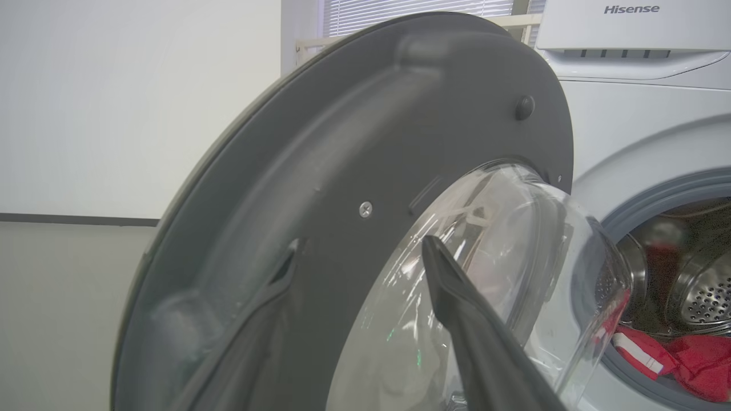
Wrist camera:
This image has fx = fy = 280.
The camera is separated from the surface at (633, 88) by 32.1 cm.
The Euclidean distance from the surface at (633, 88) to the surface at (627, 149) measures 7.6 cm.
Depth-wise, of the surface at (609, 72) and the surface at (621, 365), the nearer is the surface at (609, 72).
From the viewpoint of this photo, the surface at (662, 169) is 33.5 cm away.
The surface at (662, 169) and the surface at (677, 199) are 4.3 cm apart.
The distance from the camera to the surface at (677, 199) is 33.3 cm.
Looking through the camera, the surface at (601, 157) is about 36.1 cm away.
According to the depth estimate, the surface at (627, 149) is 34.9 cm from the camera.
